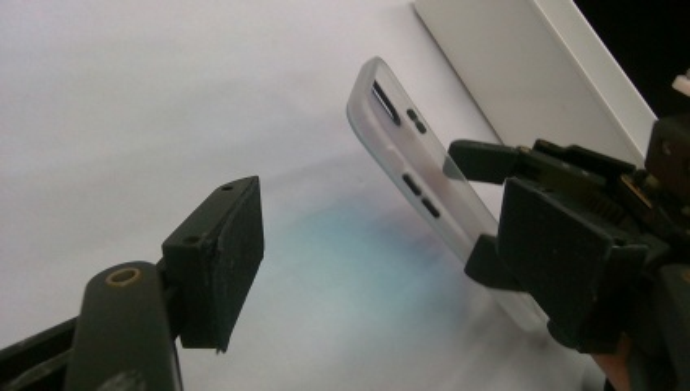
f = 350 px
Please compare the point at (282,277) and the point at (378,256) and say which is nearer to the camera.
=> The point at (282,277)
Of the point at (44,373) and the point at (303,178), which lies nearer to the camera?
=> The point at (44,373)
From this vantage point, how far off is the point at (235,305)? I need it in millimeters.
=> 77 millimetres
Depth of the point at (446,162) from the viewer? I need it in millimeters.
=> 200 millimetres
